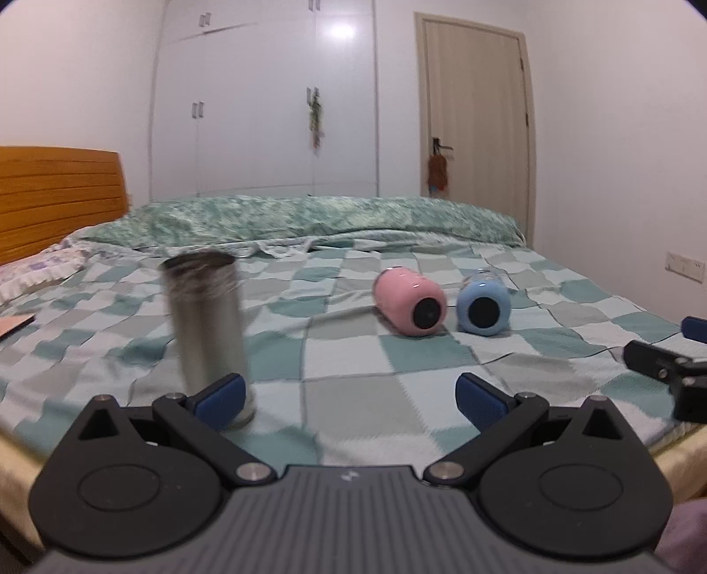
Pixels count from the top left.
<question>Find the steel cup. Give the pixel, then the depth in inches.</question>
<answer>(207, 327), 9 in</answer>
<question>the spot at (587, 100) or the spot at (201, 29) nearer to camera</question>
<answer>The spot at (587, 100).</answer>
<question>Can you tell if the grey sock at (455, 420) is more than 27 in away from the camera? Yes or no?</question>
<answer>Not in this picture.</answer>
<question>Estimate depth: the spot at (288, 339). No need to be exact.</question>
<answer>About 17 in.</answer>
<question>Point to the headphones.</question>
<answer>Can't see any headphones.</answer>
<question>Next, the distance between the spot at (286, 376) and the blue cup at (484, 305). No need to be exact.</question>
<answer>About 11 in.</answer>
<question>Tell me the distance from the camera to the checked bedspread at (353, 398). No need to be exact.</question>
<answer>About 12 in.</answer>
